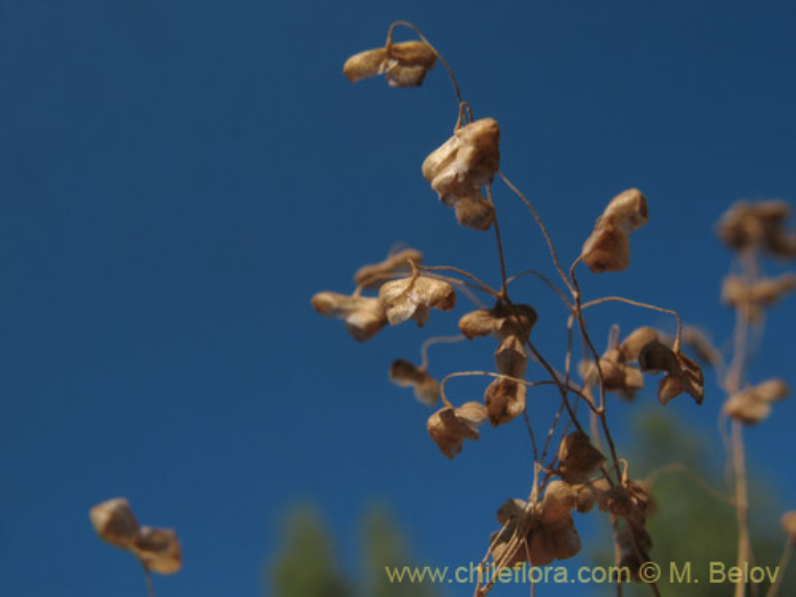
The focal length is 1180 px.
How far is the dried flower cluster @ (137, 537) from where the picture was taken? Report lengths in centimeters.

14 centimeters

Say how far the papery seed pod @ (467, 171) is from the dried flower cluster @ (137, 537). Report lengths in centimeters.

6 centimeters

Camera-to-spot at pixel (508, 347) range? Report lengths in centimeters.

16 centimeters

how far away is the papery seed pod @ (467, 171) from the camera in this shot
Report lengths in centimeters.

14 centimeters

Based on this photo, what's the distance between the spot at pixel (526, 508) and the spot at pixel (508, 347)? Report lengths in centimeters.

2 centimeters

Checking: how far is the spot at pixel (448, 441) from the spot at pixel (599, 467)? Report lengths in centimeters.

2 centimeters

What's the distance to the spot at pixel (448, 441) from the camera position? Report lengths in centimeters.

15 centimeters

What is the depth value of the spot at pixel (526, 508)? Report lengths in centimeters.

15 centimeters

